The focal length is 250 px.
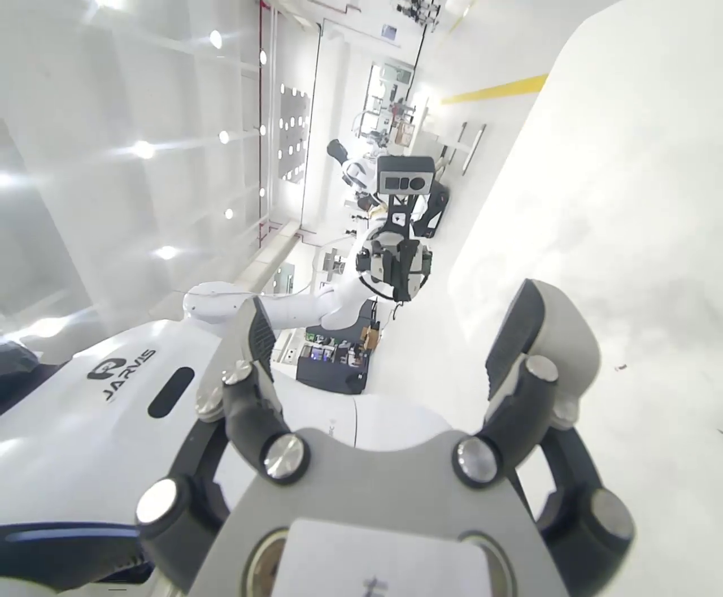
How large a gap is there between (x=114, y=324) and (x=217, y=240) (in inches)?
90.32

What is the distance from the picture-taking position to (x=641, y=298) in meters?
0.252

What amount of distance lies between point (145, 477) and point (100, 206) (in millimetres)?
5047

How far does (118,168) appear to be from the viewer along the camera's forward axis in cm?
360.8

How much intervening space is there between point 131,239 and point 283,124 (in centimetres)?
425.7

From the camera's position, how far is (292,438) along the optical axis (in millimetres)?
61

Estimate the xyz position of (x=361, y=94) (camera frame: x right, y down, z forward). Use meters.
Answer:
(-0.541, -4.550, 6.172)

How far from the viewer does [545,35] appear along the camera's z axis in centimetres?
179.1

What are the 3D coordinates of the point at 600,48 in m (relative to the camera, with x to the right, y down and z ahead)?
(0.335, -0.355, 0.387)

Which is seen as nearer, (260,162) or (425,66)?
(425,66)

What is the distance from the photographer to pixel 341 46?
5886 millimetres

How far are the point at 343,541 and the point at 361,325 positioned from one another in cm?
476.9

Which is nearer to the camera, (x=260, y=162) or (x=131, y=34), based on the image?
(x=131, y=34)

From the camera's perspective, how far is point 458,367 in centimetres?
194.3

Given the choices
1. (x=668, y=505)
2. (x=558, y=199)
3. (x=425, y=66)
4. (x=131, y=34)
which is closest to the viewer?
(x=668, y=505)

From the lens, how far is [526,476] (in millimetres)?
326

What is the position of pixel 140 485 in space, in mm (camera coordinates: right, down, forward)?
(-268, 228, 278)

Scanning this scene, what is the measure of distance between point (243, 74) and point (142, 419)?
23.686 feet

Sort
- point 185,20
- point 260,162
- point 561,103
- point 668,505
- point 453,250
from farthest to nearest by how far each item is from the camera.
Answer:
point 260,162, point 185,20, point 453,250, point 561,103, point 668,505

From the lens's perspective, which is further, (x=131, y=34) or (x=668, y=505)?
(x=131, y=34)

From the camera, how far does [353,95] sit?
20.289 feet

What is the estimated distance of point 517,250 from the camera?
17.92 inches

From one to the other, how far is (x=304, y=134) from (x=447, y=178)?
15.927ft
